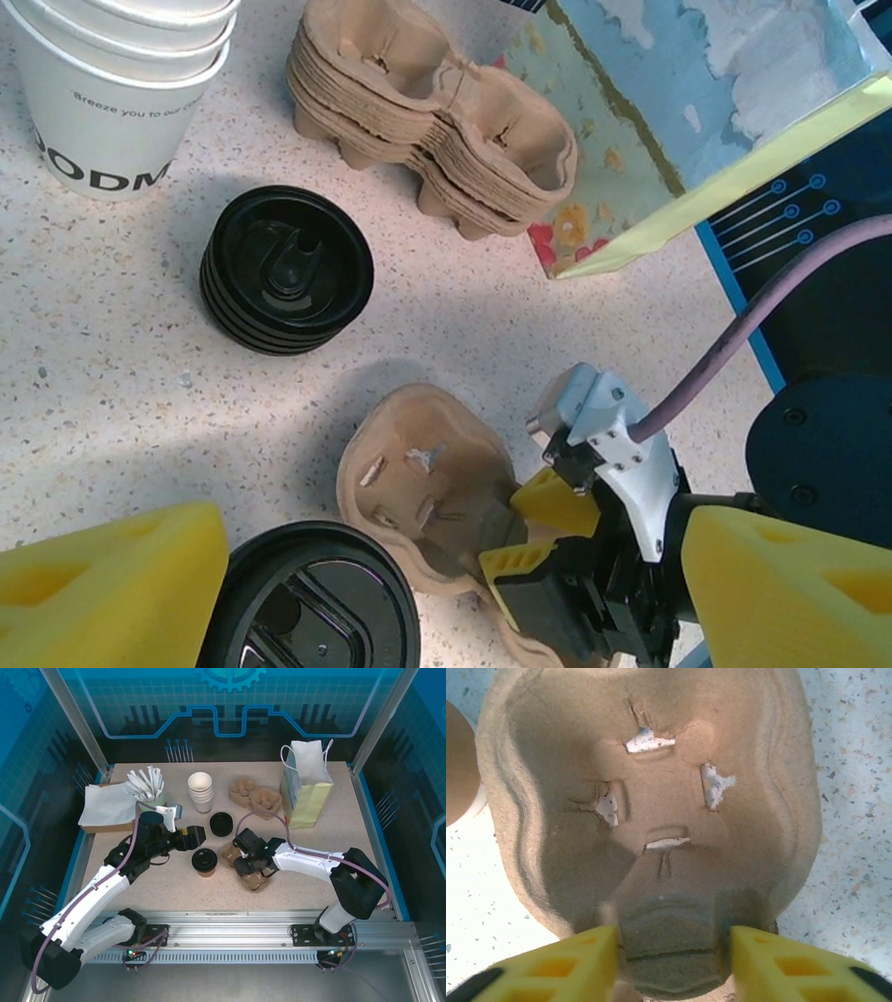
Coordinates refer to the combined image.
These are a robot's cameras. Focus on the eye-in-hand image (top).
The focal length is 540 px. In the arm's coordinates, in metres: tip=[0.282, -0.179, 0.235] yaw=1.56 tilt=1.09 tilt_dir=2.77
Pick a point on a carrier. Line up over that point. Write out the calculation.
Carrier: pixel (410, 480)
Spot straight below the gripper: (252, 577)
Offset right in the image ≈ 0.116 m
Offset up in the image ≈ 0.069 m
Image right, in the arm's axes = (cos(yaw), sin(yaw)) = (cos(1.56), sin(1.56)) = (0.011, 1.000)
Image up, in the arm's axes = (-sin(yaw), cos(yaw)) = (-1.000, 0.011)
Move = offset right × image right + offset up × image up = 0.116 × (0.011, 1.000) + 0.069 × (-1.000, 0.011) = (-0.068, 0.117) m
Target = tip + move = (0.282, -0.179) + (-0.068, 0.117) = (0.214, -0.062) m
Length of the move = √((-0.068)² + 0.117²) = 0.135 m
Lined up before moving (within 0.02 m)? 0.135 ≥ 0.02, so no
